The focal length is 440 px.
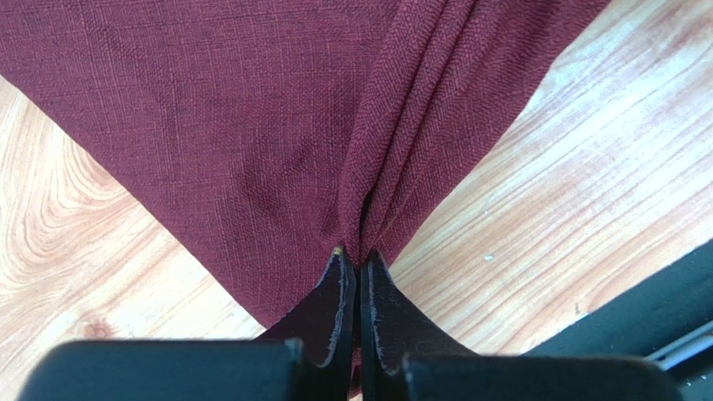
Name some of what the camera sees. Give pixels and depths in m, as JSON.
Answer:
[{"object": "cloth", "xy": [257, 87], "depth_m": 0.158}]

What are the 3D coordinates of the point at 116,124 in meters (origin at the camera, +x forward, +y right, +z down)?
(0.169, -0.091, -0.029)

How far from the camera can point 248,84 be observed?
0.518 feet

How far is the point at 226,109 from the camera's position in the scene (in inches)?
6.35

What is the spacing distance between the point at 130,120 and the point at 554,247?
16.2 cm

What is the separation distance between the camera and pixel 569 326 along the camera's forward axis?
0.171 metres

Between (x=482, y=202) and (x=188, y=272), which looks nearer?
(x=482, y=202)

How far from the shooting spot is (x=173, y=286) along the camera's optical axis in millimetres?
190

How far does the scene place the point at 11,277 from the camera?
0.208m

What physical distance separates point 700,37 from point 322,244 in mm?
137

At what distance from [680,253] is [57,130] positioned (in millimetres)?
241

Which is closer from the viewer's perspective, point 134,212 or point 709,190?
point 709,190

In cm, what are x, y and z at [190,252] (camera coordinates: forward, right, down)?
(17.3, -6.5, 2.0)

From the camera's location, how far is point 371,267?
4.82 inches

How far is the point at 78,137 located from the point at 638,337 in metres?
0.233

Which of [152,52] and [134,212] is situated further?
[134,212]

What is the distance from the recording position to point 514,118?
13.8 cm

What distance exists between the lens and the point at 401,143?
0.132 m
